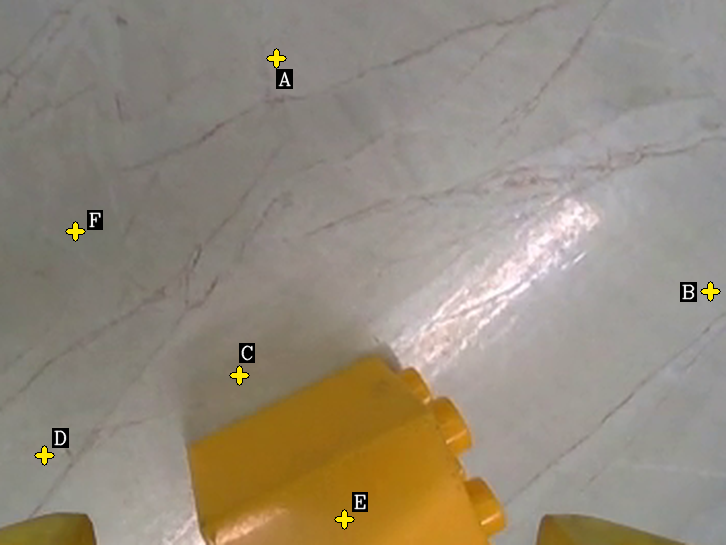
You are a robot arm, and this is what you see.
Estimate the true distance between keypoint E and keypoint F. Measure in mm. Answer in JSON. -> {"estimate_mm": 64}
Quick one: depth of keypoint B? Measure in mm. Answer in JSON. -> {"estimate_mm": 170}
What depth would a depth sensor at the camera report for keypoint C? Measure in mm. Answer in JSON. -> {"estimate_mm": 145}
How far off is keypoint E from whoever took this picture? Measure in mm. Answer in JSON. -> {"estimate_mm": 121}
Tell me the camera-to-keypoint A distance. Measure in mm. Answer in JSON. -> {"estimate_mm": 137}
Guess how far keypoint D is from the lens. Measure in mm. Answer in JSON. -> {"estimate_mm": 138}
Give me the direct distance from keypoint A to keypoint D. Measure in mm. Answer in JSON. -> {"estimate_mm": 80}
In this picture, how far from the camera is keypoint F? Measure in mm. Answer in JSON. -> {"estimate_mm": 133}
